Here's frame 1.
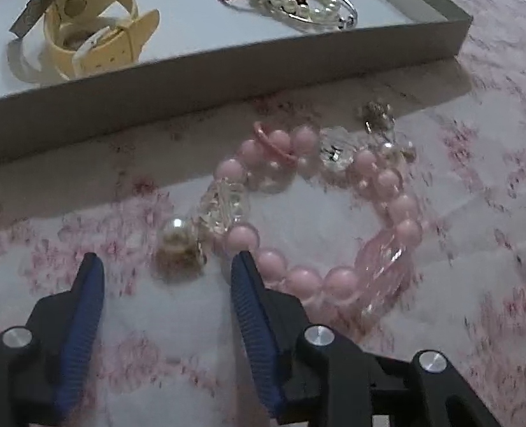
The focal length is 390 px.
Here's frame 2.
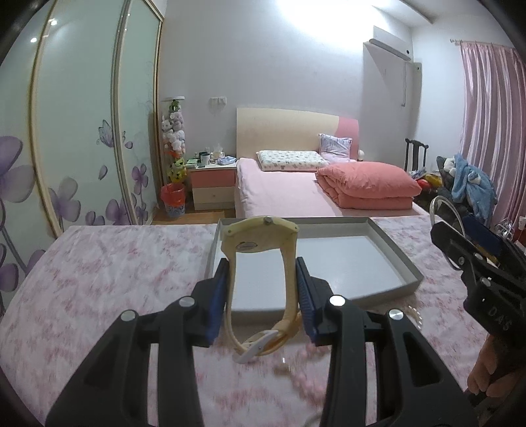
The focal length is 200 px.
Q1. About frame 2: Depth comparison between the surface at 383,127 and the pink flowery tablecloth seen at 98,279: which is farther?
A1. The surface at 383,127

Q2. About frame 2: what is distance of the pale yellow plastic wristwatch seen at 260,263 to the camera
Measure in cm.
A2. 32.8 cm

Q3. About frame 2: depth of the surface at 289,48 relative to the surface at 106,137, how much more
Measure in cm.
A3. 69.0 cm

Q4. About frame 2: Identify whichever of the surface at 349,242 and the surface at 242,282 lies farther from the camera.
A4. The surface at 349,242

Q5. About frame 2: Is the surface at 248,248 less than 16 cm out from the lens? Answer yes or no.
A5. Yes

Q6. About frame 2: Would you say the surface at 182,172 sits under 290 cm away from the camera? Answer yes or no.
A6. Yes

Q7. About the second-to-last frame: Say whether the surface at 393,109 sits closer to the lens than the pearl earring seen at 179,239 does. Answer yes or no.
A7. No

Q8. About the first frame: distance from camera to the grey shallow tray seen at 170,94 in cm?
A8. 15.0 cm

